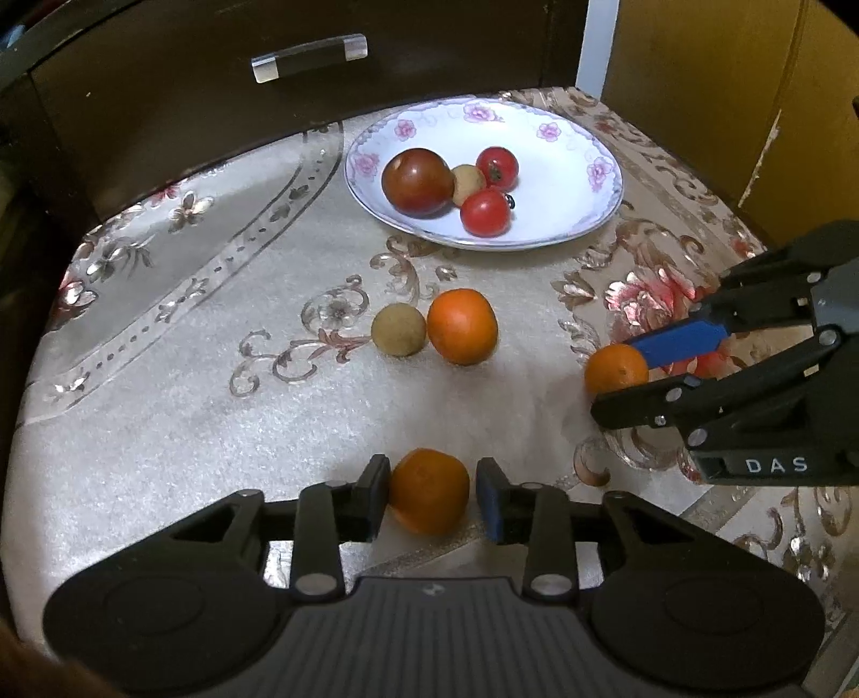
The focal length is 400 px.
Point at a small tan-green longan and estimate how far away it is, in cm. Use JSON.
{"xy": [399, 337], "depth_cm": 18.2}
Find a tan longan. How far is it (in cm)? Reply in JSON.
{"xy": [468, 183], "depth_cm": 21.7}
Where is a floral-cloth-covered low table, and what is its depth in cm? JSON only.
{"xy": [188, 387], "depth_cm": 18.4}
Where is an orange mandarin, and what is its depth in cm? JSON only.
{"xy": [428, 492], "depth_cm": 13.6}
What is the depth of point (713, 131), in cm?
51.2
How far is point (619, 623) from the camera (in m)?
0.046
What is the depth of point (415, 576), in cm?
14.5
